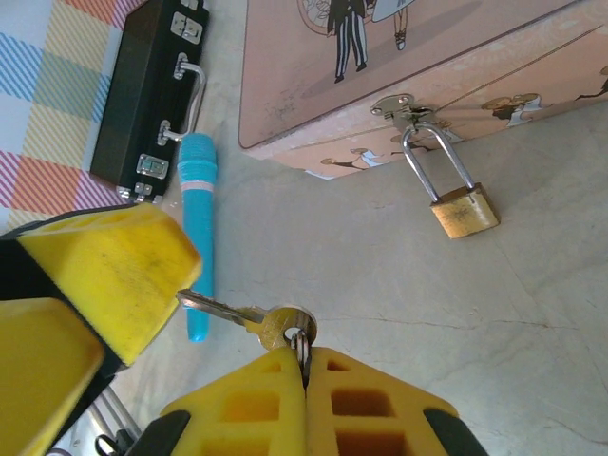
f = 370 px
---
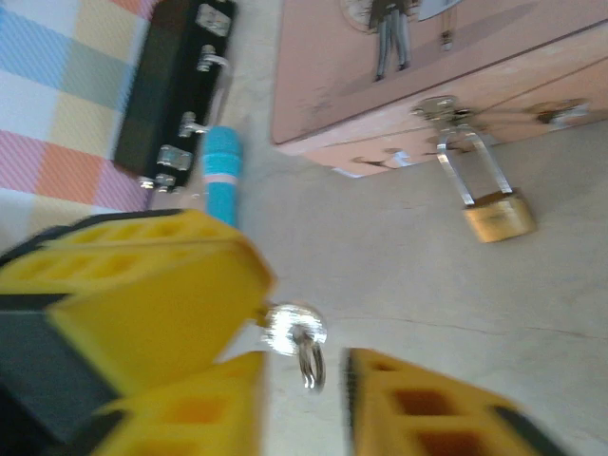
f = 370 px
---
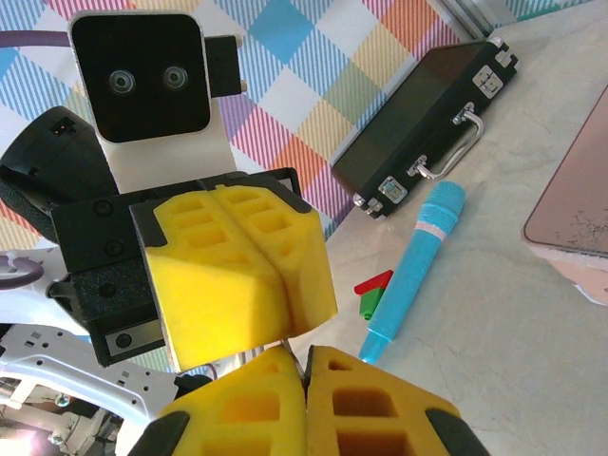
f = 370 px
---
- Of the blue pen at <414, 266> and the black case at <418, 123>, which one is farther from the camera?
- The black case
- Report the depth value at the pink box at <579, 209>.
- 23.8 cm
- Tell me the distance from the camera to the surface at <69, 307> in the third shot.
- 26.7 cm
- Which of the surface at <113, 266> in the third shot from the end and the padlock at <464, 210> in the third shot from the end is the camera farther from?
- The padlock at <464, 210> in the third shot from the end
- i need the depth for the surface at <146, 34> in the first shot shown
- 52.1 cm
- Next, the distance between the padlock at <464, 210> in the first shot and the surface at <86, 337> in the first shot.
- 19.4 cm
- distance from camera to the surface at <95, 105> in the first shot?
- 65.9 cm
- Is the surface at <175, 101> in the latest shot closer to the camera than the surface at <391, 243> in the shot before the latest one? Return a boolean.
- True
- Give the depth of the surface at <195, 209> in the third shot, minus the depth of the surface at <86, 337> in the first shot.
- 4.4 cm
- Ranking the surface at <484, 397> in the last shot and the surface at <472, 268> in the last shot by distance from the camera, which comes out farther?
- The surface at <472, 268> in the last shot
